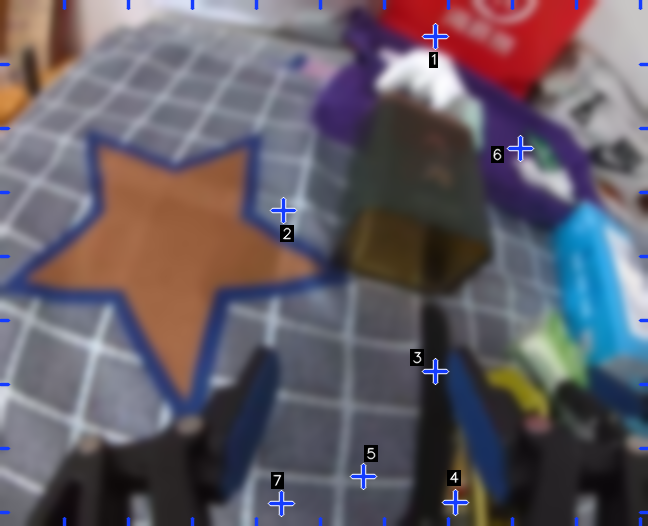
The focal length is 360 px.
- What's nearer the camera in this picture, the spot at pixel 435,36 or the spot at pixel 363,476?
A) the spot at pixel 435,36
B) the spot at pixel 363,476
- B
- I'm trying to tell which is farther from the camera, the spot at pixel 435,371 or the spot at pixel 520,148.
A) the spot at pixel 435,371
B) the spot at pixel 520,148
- B
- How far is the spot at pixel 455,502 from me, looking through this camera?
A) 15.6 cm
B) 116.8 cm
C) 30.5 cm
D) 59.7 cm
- A
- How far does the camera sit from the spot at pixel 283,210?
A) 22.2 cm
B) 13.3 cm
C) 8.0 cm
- A
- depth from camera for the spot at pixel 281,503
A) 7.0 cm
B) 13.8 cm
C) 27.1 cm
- B
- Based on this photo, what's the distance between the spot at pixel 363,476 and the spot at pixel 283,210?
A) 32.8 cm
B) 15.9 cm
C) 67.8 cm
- B
